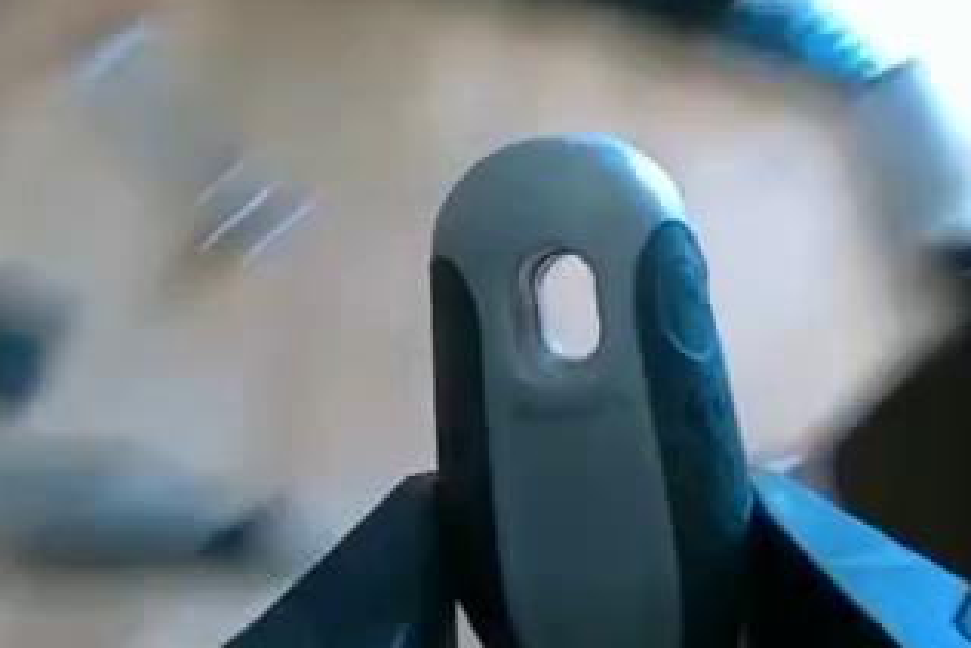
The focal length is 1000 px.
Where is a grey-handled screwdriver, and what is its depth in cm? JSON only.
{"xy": [594, 474], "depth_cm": 8.6}
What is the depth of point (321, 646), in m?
0.07
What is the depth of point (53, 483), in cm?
32.5
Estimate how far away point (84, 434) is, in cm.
33.8
